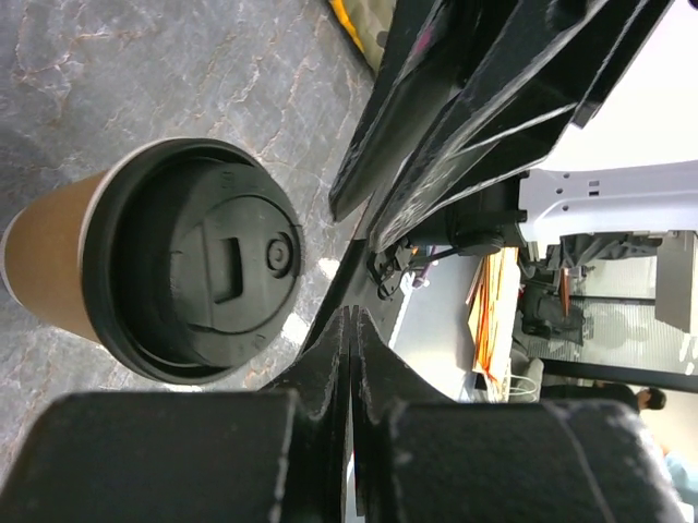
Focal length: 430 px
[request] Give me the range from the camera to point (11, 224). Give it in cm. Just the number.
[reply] 18.1
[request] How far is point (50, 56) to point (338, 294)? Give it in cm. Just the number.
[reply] 28.6
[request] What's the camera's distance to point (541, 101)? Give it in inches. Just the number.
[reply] 5.5
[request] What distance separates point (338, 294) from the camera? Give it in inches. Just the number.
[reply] 16.5
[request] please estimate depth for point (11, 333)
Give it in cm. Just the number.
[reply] 18.3
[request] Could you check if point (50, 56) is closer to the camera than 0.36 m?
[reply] Yes
